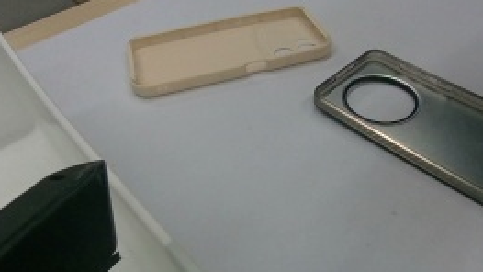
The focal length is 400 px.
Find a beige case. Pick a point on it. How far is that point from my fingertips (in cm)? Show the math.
Where the fingertips would meet: at (308, 172), depth ~ 11.4 cm
Beige case: at (206, 54), depth ~ 34.8 cm
Ahead = object depth - fingertip depth = 34.8 - 11.4 = 23.4 cm
Right of the fingertips ~ -6.9 cm
Down from the fingertips ~ -8.7 cm
Distance = sqrt(ahead**2 + right**2 + down**2) = sqrt(23.4**2 + (-6.9)**2 + (-8.7)**2) = 25.9 cm
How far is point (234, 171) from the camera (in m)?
0.250
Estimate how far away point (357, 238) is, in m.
0.213
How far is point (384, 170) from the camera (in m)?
0.247
